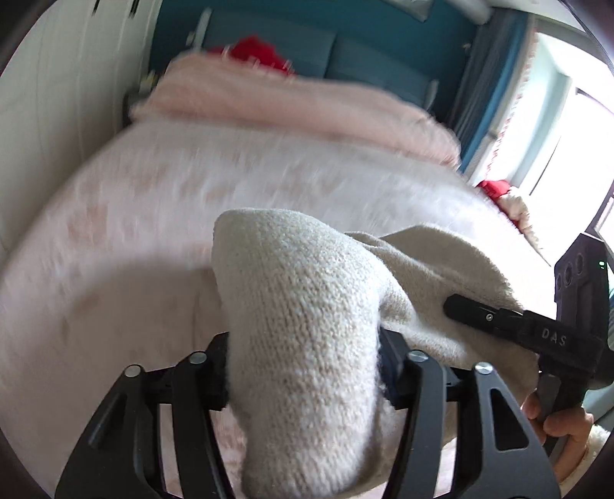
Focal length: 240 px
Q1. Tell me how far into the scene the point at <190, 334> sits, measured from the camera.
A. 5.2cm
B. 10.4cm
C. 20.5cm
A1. C.

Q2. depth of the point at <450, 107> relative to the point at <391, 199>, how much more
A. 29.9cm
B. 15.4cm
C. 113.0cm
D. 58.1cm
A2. C.

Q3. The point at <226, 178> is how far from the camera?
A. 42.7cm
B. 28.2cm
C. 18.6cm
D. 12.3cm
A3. A.

